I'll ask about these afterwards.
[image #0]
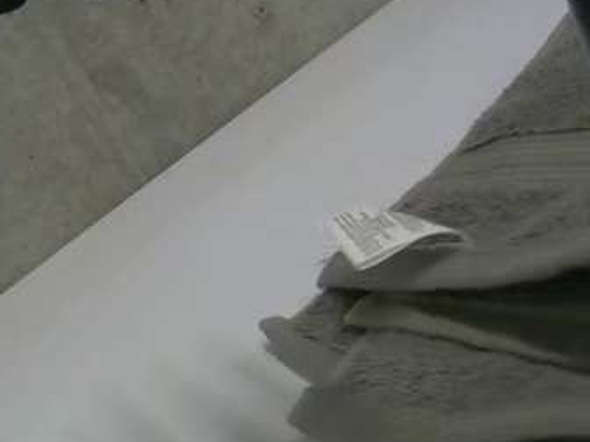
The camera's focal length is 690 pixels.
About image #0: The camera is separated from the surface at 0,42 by 599 millimeters.
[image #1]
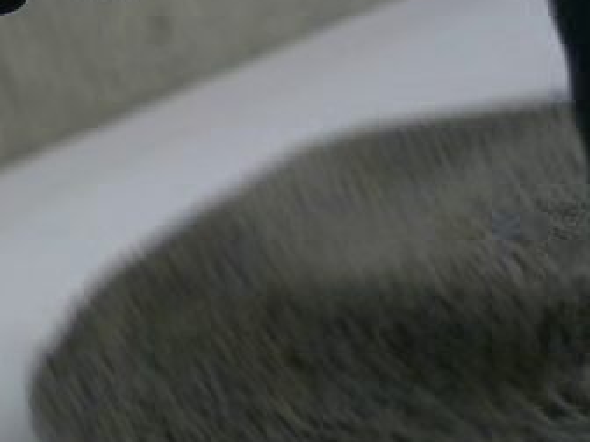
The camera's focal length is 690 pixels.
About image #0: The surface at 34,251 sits 634 millimeters from the camera.
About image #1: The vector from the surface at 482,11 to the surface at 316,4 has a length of 181 millimeters.
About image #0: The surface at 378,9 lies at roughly 828 millimeters from the camera.
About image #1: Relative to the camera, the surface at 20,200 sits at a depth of 508 millimeters.
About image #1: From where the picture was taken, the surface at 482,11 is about 737 millimeters away.
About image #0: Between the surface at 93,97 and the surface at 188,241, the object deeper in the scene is the surface at 93,97.
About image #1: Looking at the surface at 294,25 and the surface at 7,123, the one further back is the surface at 294,25.
